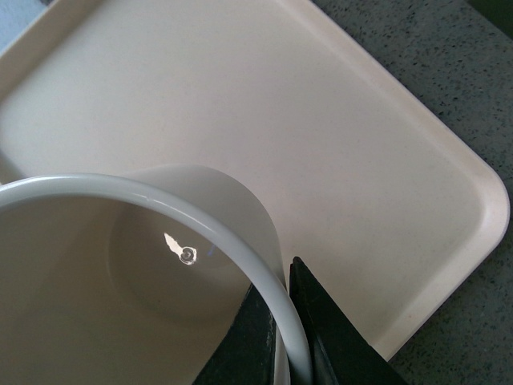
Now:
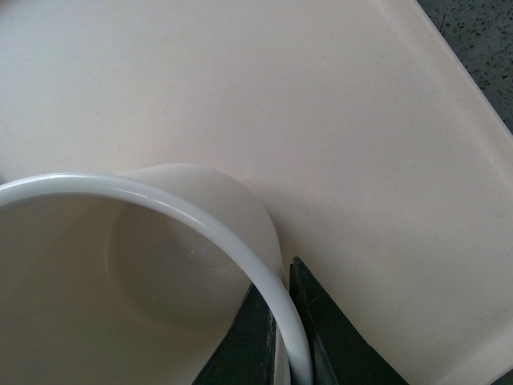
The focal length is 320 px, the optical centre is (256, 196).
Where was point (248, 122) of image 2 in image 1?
[226, 127]
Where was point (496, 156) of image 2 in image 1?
[419, 123]
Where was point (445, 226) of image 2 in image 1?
[391, 182]
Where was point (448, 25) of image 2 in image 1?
[365, 33]
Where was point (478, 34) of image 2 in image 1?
[389, 36]
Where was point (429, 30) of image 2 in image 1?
[348, 39]
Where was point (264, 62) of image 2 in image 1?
[232, 81]
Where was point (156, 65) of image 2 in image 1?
[152, 97]
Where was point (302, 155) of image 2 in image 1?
[271, 145]
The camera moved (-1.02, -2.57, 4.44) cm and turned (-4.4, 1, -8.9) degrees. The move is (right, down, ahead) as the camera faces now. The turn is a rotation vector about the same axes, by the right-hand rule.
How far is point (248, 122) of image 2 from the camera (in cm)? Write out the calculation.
Match in image 1: (226, 127)
Lens distortion: small
Without the rotation = (226, 127) rotated by (4.4, -1, 8.9) degrees = (233, 96)
Shift in y = 96 − 122 = -26 px
Pixels from centre = 96 − 196 = -100 px
Depth = (focal length × move down − pixels from centre × move ahead) / shift = (320 × (-2.57) − (-100) × 4.44) / (-26) = (-822.4 − (-444)) / (-26) = -378.4 / (-26) = 14.6 cm
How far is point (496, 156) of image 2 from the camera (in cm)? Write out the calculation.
Match in image 1: (419, 123)
Lens distortion: small
Without the rotation = (419, 123) rotated by (4.4, -1, 8.9) degrees = (426, 124)
Shift in x = 426 − 496 = -70 px
Pixels from centre = 426 − 256 = 170 px
Depth = (focal length × move right − pixels from centre × move ahead) / shift = (320 × (-1.02) − 170 × 4.44) / (-70) = (-326.4 − 754.8) / (-70) = -1081.2 / (-70) = 15.4 cm
